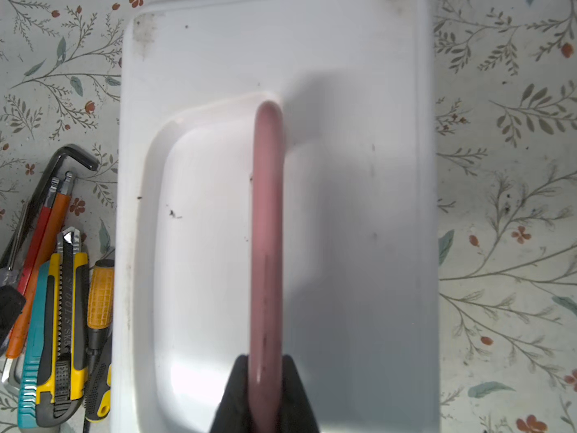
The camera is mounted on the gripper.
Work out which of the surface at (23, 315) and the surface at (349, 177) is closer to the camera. the surface at (349, 177)
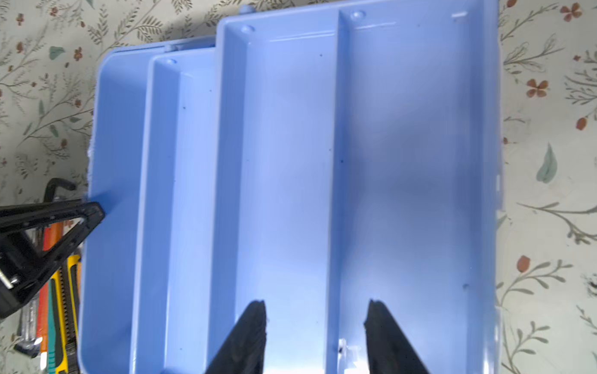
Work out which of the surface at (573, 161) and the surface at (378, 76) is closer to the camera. the surface at (378, 76)
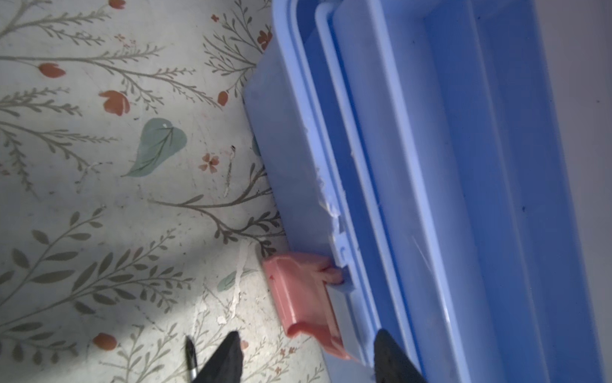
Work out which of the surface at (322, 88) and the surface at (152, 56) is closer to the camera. the surface at (322, 88)
